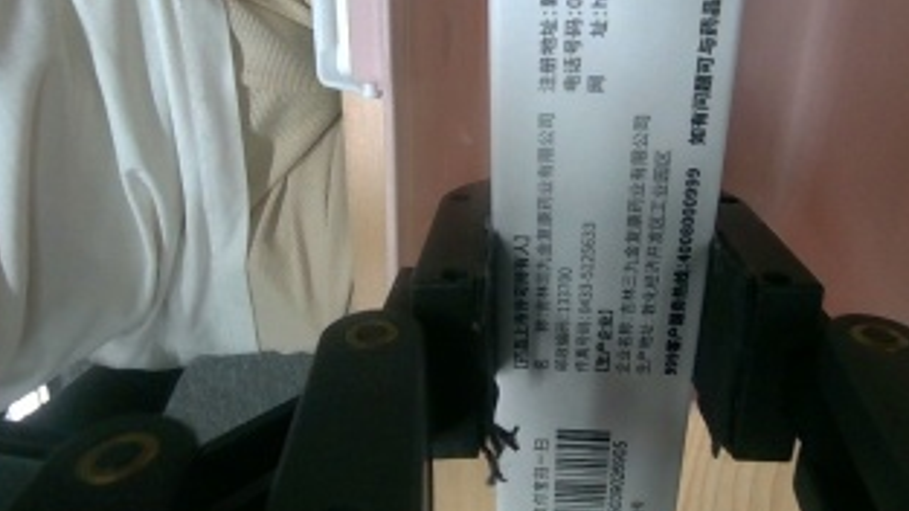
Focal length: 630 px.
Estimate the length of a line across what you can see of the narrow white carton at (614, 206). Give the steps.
Physical span ≈ 3.0 cm
Edge pixels: (495, 206), (715, 206)
Apparent span = 715 − 495 = 220 px
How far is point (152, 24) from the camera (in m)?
0.292
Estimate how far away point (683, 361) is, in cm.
9.4
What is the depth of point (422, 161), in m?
0.189
